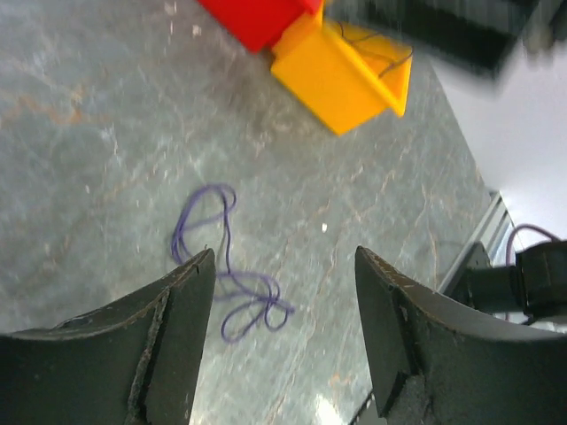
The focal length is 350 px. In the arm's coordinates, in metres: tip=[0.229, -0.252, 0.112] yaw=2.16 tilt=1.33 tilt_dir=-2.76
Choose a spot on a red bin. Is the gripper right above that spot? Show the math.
Red bin: at (257, 18)
Spot straight below the gripper: (182, 291)
Gap right in the image: about 0.022 m
Gap up in the image: about 0.226 m
Image right, in the arm's axes = (cos(yaw), sin(yaw)) = (cos(2.16), sin(2.16)) = (-0.556, 0.831)
Image up, in the arm's axes = (-sin(yaw), cos(yaw)) = (-0.831, -0.556)
Move = gap right * image right + gap up * image up = 0.022 * (-0.556, 0.831) + 0.226 * (-0.831, -0.556) = (-0.200, -0.107) m
New position = tip + move = (0.229, -0.252) + (-0.200, -0.107) = (0.029, -0.359) m
Distance to move = sqrt((-0.200)^2 + (-0.107)^2) = 0.227 m
Lined up (within 0.02 m)? 0.227 >= 0.02, so no
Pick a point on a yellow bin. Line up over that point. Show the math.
Yellow bin: at (341, 80)
Spot straight below the gripper: (182, 291)
Gap right in the image: about 0.104 m
Gap up in the image: about 0.193 m
Image right, in the arm's axes = (cos(yaw), sin(yaw)) = (cos(2.16), sin(2.16)) = (-0.556, 0.831)
Image up, in the arm's axes = (-sin(yaw), cos(yaw)) = (-0.831, -0.556)
Move = gap right * image right + gap up * image up = 0.104 * (-0.556, 0.831) + 0.193 * (-0.831, -0.556) = (-0.218, -0.021) m
New position = tip + move = (0.229, -0.252) + (-0.218, -0.021) = (0.011, -0.273) m
Distance to move = sqrt((-0.218)^2 + (-0.021)^2) = 0.219 m
Lined up already (within 0.02 m)? 0.219 >= 0.02, so no
